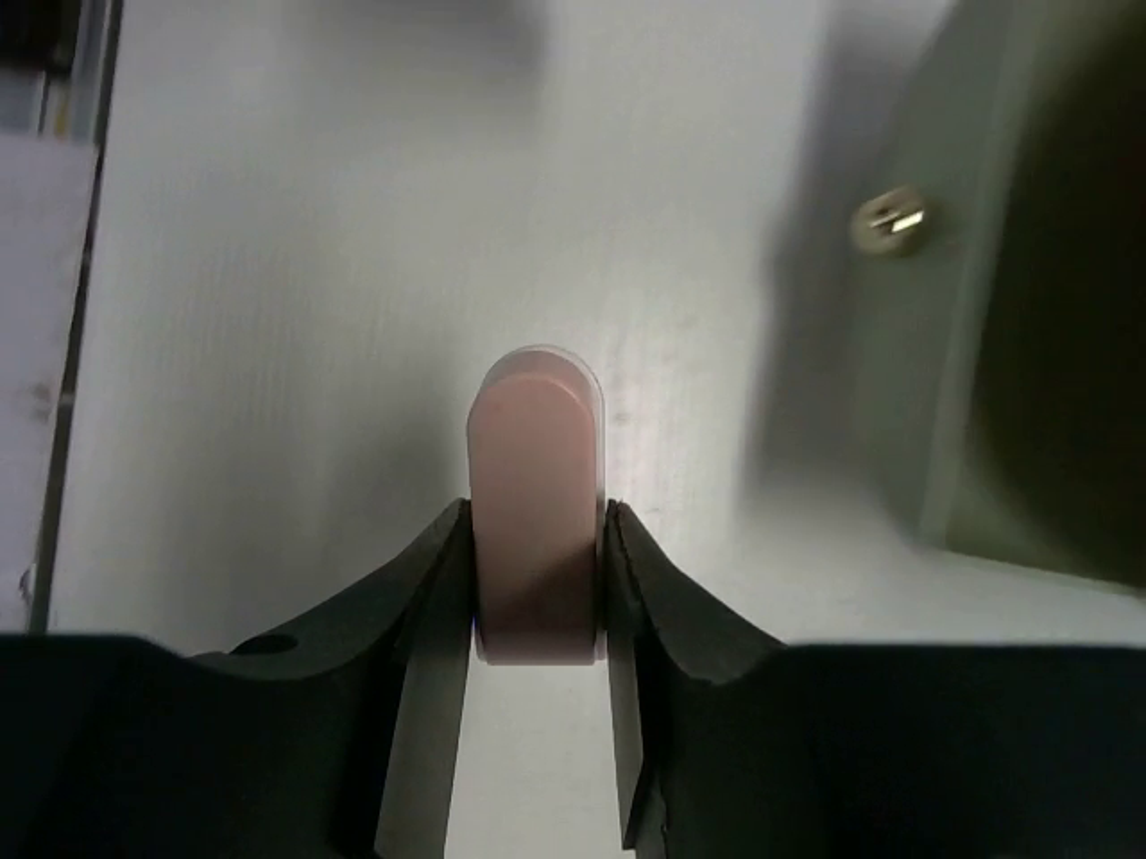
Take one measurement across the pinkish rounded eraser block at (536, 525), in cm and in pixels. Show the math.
Physical size ≈ 6.2 cm
Edges: (536, 346), (536, 664)
Size in pixels = 664 - 346 = 318 px
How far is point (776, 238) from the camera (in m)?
0.296
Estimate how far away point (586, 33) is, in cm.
28.4
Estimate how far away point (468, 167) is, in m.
0.276
